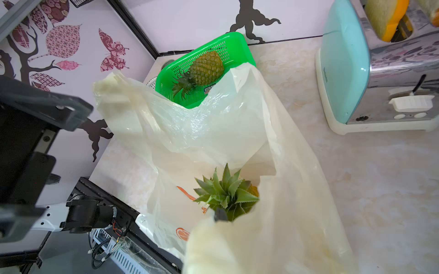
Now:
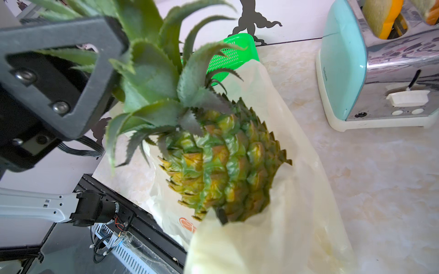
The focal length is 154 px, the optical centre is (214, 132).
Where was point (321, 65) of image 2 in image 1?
[321, 65]
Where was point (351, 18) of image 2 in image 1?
[353, 18]
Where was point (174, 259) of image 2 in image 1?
[173, 264]
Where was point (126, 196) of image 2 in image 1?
[124, 200]
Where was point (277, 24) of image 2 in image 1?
[276, 21]
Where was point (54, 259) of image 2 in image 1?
[52, 264]
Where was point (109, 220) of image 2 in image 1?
[107, 225]
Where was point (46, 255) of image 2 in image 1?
[44, 260]
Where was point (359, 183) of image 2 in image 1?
[359, 188]
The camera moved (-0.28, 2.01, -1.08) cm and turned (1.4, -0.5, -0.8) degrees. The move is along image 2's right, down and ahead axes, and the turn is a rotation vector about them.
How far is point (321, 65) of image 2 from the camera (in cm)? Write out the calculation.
Same point in image 1: (321, 65)
Lens distortion: small, but non-square pixels can throw off triangulation
Estimated depth: about 45.8 cm
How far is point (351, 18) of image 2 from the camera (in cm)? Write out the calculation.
Same point in image 1: (353, 18)
Lens distortion: small, but non-square pixels can throw off triangulation
Estimated depth: about 30.2 cm
